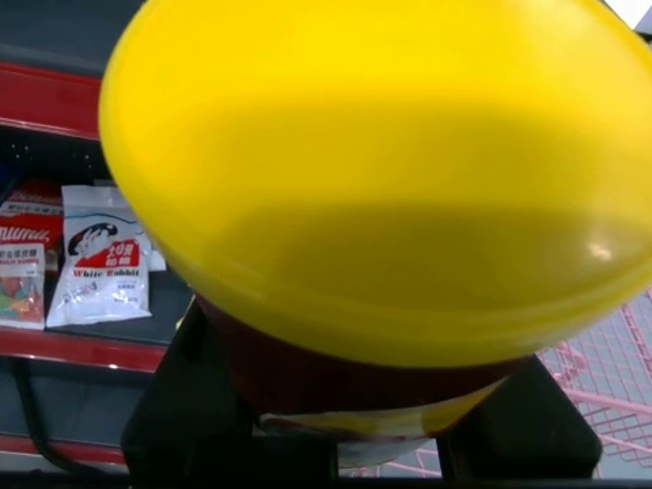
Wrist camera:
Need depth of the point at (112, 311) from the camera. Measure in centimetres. Roughly 59.8 cm.
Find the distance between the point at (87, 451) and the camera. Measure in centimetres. Roughly 86.0 cm.
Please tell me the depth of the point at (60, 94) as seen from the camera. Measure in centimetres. Roughly 27.8 cm.
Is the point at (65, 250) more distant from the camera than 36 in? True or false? False.
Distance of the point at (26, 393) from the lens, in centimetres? Roughly 87.1 cm.
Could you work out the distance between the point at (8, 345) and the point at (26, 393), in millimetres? Roughly 385 mm.
